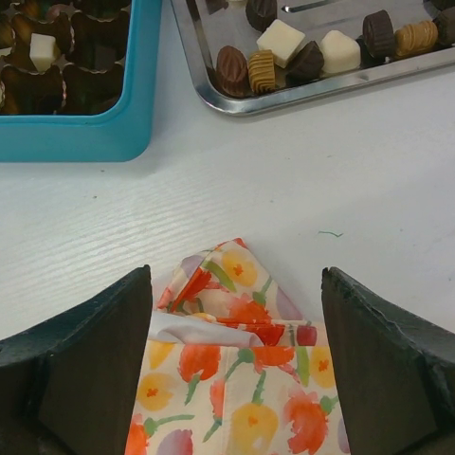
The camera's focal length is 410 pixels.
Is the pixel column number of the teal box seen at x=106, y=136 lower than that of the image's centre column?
yes

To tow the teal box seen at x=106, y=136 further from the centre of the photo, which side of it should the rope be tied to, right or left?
left

